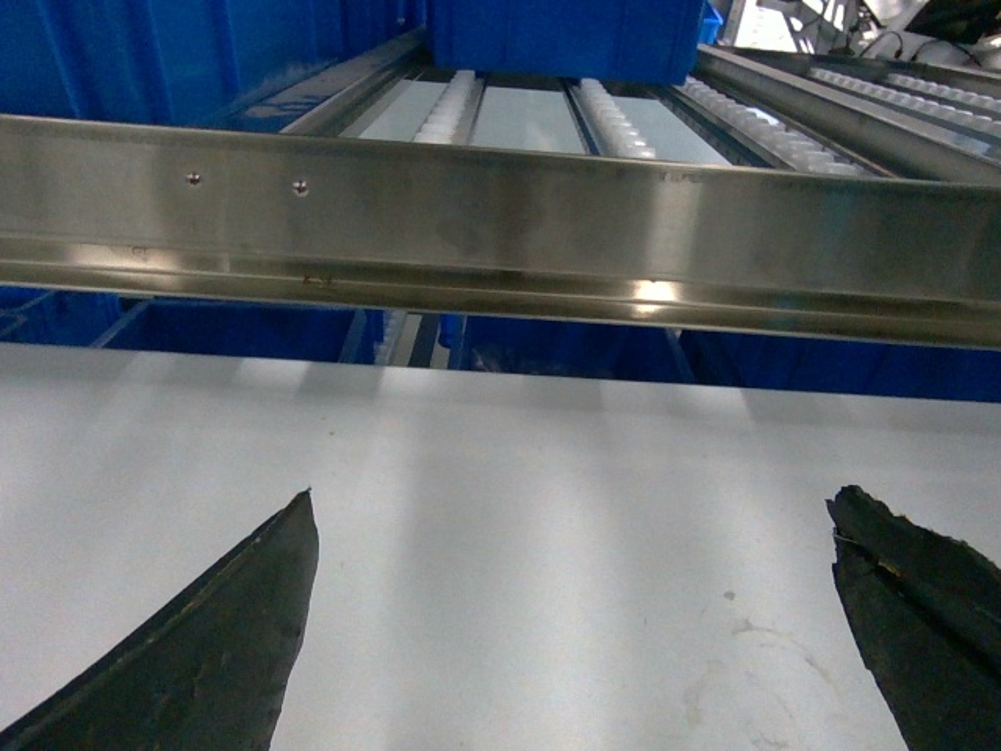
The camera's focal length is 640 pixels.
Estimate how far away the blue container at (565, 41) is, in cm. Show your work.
Actual span: about 32.8 cm
Opposite edges: (432, 41), (696, 41)
Apparent span = 696 - 432 = 264 px
Distance = focal length * actual span / apparent span = 640 * 32.8 / 264 = 79.5 cm
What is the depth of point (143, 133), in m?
0.32
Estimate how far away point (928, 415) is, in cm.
47.0
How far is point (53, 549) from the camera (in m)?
0.34
